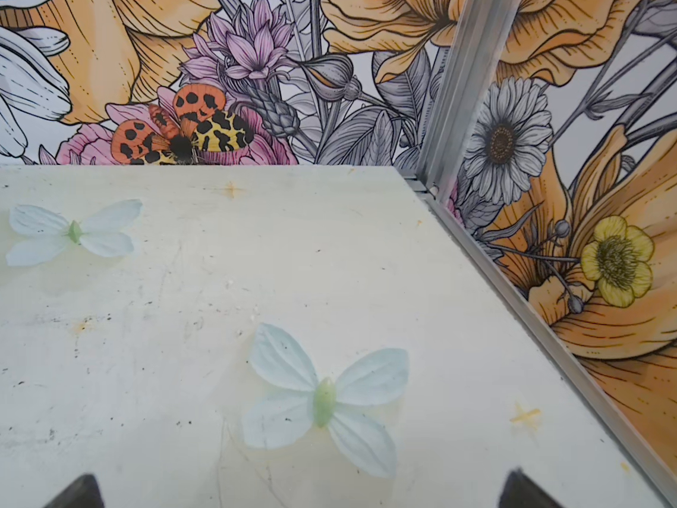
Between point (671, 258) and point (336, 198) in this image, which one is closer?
point (671, 258)

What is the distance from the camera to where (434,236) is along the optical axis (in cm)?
39.2

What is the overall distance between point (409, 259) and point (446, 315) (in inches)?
2.48

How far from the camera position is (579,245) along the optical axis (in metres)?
0.366

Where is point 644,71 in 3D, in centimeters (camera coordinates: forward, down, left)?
(31.5, -12.2, -21.7)

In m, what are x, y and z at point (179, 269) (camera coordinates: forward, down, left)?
(0.296, 0.012, 0.123)

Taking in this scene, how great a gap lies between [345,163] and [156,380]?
361 millimetres

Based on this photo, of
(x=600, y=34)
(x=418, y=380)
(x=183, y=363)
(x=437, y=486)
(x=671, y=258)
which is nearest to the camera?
(x=437, y=486)

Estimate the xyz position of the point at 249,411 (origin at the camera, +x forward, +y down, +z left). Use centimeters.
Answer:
(21.9, 8.3, 5.1)

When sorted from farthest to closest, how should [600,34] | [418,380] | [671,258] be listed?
[600,34], [671,258], [418,380]

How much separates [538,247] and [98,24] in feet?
1.503

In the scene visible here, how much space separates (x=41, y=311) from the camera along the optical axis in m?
0.242

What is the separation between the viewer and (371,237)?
37.4 centimetres

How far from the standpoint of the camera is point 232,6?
14.92 inches

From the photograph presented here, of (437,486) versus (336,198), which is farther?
(336,198)

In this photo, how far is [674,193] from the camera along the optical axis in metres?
0.298

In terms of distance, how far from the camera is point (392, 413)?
23.7 cm

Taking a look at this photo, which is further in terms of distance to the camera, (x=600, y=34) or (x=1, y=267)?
(x=600, y=34)

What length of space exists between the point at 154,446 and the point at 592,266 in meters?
0.353

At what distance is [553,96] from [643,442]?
10.83 inches

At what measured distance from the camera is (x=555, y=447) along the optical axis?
0.241 m

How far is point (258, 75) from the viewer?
422 millimetres

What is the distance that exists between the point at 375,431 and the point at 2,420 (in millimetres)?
198
